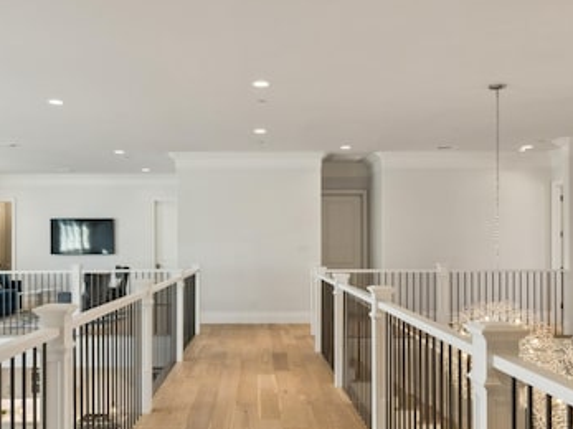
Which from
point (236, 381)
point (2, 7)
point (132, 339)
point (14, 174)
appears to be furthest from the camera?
point (14, 174)

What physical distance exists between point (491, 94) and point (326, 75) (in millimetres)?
1798

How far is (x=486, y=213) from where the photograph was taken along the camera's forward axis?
9.70 m

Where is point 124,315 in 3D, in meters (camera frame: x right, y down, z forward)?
(-1.15, 0.72, 3.92)

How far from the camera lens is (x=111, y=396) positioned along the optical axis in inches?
141

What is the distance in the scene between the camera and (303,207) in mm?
9202

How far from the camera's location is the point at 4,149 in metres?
8.22

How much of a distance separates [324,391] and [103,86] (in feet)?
10.9

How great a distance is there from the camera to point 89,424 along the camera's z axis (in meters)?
2.99

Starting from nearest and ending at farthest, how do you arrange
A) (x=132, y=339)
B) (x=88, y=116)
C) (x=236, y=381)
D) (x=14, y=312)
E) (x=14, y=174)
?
1. (x=132, y=339)
2. (x=236, y=381)
3. (x=88, y=116)
4. (x=14, y=312)
5. (x=14, y=174)

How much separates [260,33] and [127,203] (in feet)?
28.2

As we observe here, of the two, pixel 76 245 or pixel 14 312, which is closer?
pixel 14 312

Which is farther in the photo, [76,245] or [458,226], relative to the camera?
[76,245]

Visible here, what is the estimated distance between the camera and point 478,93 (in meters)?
5.55

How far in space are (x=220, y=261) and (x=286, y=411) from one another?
16.9 feet

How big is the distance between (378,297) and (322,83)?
239 cm

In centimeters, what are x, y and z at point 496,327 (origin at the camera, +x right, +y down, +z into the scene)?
(67, 37, 187)

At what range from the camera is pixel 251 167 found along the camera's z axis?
9.16 metres

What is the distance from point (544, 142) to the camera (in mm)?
8423

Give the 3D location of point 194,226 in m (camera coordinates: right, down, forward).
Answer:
(-1.52, 0.21, 9.11)

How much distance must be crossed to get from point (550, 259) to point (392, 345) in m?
7.44

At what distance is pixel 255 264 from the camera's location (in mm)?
9123

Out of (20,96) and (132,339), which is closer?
(132,339)
